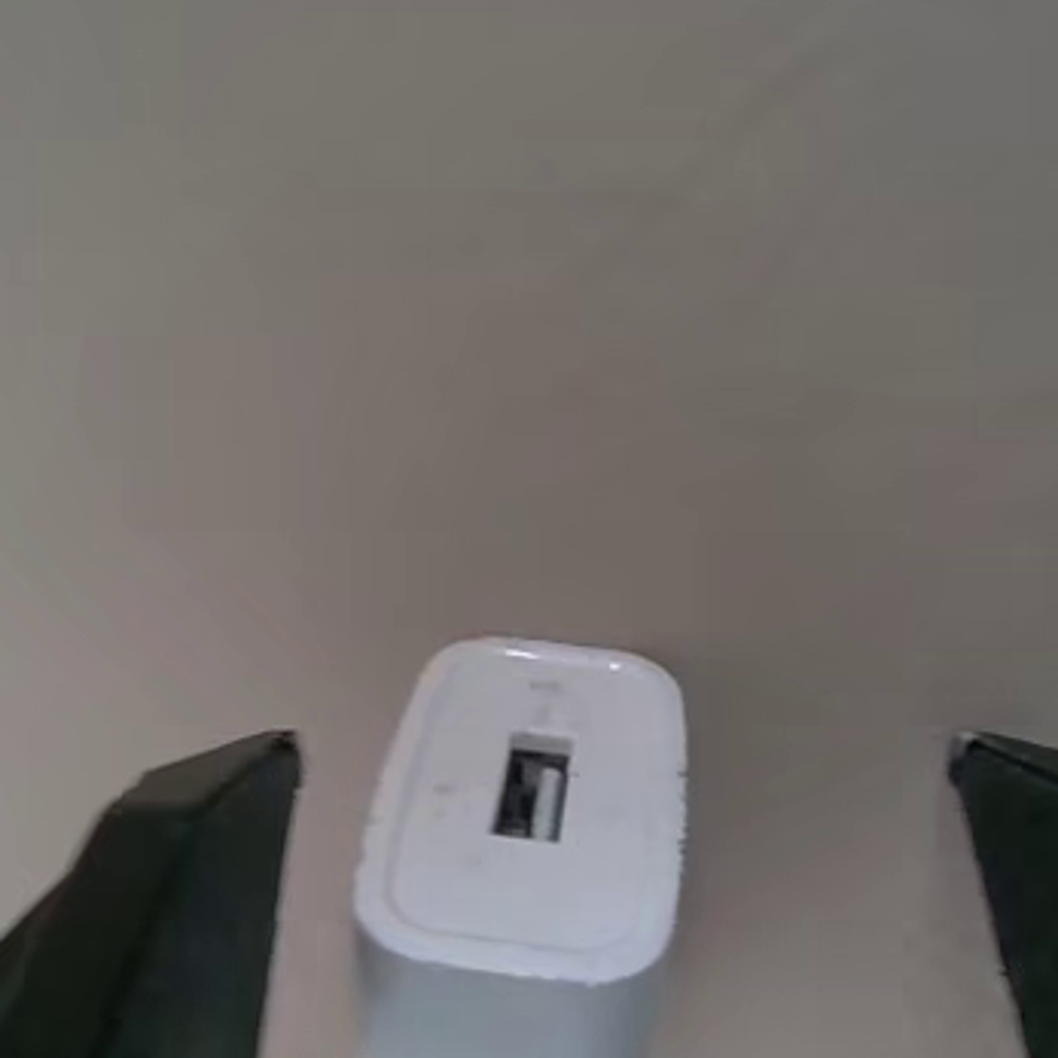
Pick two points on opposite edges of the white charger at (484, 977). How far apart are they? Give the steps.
True size ≈ 2.1 cm
Opposite edges: (359, 962), (649, 998)
Size in the image = sqrt((649 - 359)^2 + (998 - 962)^2) = 292 px
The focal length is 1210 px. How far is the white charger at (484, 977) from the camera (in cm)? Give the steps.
Distance = focal length * true size / size in the image = 1210 * 2.1 / 292 = 8.7 cm
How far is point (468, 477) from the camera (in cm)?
10.1
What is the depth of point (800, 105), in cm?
8.0
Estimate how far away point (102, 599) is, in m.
0.114
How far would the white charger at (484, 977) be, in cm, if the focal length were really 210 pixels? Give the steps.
Distance = focal length * true size / size in the image = 210 * 2.1 / 292 = 1.5 cm
